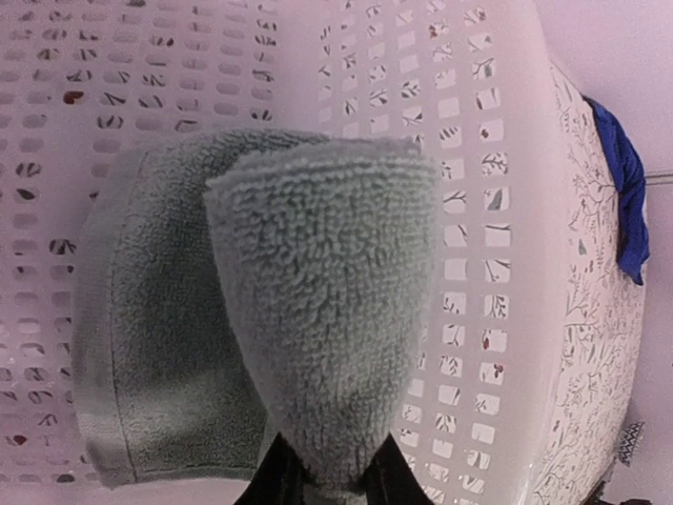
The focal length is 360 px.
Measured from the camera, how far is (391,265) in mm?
67

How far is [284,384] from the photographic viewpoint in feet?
0.212

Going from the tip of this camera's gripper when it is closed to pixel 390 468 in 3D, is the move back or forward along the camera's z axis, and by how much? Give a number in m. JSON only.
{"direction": "back", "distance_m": 0.034}

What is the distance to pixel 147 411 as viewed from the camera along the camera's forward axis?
9.7cm

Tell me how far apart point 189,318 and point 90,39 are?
4.83 inches

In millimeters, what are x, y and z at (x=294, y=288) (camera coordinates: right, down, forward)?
(-7, 7, 62)

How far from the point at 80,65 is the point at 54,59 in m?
0.013

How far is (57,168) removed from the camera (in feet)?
0.351

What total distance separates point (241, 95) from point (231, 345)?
107 mm

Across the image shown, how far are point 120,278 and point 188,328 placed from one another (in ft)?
0.086

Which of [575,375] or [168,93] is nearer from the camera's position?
[168,93]

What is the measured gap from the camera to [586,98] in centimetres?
39.3

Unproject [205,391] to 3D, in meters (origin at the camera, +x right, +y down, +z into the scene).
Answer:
(-0.042, 0.047, 0.106)

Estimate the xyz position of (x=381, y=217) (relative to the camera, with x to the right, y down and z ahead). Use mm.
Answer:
(9, -6, 65)

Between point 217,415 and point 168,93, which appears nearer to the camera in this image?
point 217,415

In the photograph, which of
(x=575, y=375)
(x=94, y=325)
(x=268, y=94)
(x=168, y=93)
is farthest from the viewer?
(x=575, y=375)

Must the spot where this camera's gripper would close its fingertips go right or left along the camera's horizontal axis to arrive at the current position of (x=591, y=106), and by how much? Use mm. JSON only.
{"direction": "right", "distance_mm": 374}

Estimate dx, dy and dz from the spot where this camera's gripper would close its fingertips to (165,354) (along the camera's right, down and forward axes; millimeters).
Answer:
(-53, -19, 7)

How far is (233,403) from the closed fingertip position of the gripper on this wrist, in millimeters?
36

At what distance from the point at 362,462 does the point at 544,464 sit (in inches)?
16.52

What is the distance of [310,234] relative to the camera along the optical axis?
0.062 m

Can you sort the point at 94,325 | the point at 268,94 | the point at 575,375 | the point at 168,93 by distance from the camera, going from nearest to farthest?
1. the point at 94,325
2. the point at 168,93
3. the point at 268,94
4. the point at 575,375

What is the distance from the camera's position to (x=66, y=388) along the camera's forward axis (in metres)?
0.108

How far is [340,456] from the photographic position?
6.3cm

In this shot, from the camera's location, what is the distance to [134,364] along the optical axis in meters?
0.096

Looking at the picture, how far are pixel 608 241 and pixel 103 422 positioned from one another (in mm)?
578
